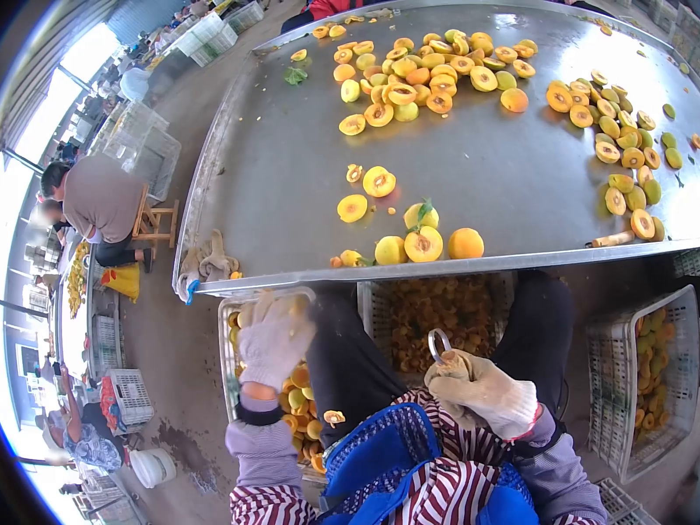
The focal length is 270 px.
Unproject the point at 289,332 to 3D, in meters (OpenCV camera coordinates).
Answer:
(-0.089, 0.101, 0.377)

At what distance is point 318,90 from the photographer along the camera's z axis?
68.5 cm

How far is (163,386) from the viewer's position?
1.171 m

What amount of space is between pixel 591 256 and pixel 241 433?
23.11 inches

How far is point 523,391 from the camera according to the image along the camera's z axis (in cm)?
21.5

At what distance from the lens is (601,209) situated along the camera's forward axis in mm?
346

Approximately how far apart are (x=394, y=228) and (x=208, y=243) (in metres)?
0.493

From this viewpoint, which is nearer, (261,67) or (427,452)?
(427,452)

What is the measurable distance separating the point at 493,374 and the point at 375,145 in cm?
51.4

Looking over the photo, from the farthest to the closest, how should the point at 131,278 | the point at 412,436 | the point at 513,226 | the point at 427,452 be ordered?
1. the point at 131,278
2. the point at 513,226
3. the point at 412,436
4. the point at 427,452

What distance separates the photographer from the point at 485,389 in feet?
0.721

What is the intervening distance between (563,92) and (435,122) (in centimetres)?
34.0

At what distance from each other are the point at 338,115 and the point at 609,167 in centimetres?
67.8

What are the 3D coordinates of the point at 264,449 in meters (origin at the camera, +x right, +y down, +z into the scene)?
(-0.117, 0.238, 0.272)

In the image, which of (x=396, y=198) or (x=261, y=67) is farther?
(x=261, y=67)

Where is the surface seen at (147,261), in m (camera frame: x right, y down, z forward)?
(-1.302, -0.011, 1.358)

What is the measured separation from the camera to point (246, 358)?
1.123 feet

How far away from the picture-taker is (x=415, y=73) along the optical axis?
0.516m

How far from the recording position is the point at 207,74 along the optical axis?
6.891 feet

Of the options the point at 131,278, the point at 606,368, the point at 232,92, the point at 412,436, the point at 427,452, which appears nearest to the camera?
the point at 427,452

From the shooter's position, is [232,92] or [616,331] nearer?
[616,331]

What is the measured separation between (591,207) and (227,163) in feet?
3.137

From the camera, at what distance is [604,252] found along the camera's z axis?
29.4cm
